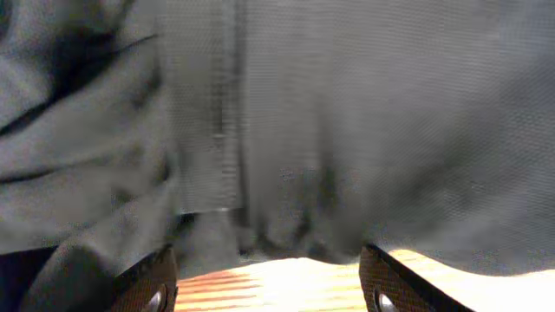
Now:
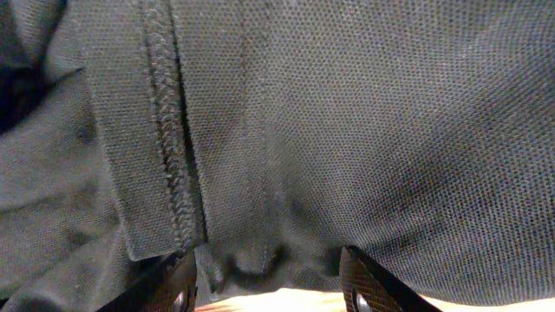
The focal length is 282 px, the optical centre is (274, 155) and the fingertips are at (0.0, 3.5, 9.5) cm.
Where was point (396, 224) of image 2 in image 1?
[420, 199]
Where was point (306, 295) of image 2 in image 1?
[323, 268]
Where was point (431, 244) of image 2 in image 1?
[454, 221]
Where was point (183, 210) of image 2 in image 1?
[230, 169]
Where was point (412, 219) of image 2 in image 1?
[437, 191]
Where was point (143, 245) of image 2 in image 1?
[192, 201]
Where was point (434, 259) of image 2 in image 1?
[455, 235]
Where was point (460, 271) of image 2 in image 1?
[480, 246]
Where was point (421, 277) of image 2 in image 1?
[441, 250]
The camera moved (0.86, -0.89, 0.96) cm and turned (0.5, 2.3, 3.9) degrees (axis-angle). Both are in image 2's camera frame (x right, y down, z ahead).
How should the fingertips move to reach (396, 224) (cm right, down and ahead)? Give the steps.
In image 1: (420, 199)
Lens distortion: small
With the camera's turn undone = (420, 199) rotated by (-0.5, -2.3, -3.9) degrees = (409, 191)
Disparity in y = 191 − 224 = -33 px
Pixels from centre = 191 − 155 = 36 px
Depth = (focal length × move down − pixels from centre × move ahead) ÷ disparity = (282 × (-0.89) − 36 × 0.96) ÷ (-33) = (-250.98 − 34.56) ÷ (-33) = -285.54 ÷ (-33) = 8.7 cm
Right of the camera = (x − centre x) × depth ÷ focal length = (396 − 274) × 8.7 ÷ 282 = 3.8 cm
Down from the camera = (y − centre y) × depth ÷ focal length = (224 − 155) × 8.7 ÷ 282 = 2.1 cm
From the fingertips = (right, down, depth) − fingertips = (3.8, 2.1, 8.7) − (0.0, 3.5, 9.5) = (3.8, -1.4, -0.8) cm
Would the fingertips close on that exact spot? maybe
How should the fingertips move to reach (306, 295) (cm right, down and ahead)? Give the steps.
In image 1: (323, 268)
Lens distortion: small
With the camera's turn undone = (323, 268) rotated by (-0.5, -2.3, -3.9) degrees = (319, 267)
Disparity in y = 267 − 295 = -28 px
Pixels from centre = 267 − 155 = 112 px
Depth = (focal length × move down − pixels from centre × move ahead) ÷ disparity = (282 × (-0.89) − 112 × 0.96) ÷ (-28) = (-250.98 − 107.52) ÷ (-28) = -358.5 ÷ (-28) = 12.8 cm
Right of the camera = (x − centre x) × depth ÷ focal length = (306 − 274) × 12.8 ÷ 282 = 1.5 cm
Down from the camera = (y − centre y) × depth ÷ focal length = (295 − 155) × 12.8 ÷ 282 = 6.4 cm
From the fingertips = (right, down, depth) − fingertips = (1.5, 6.4, 12.8) − (0.0, 3.5, 9.5) = (1.5, 2.9, 3.3) cm
Would the fingertips close on that exact spot? no
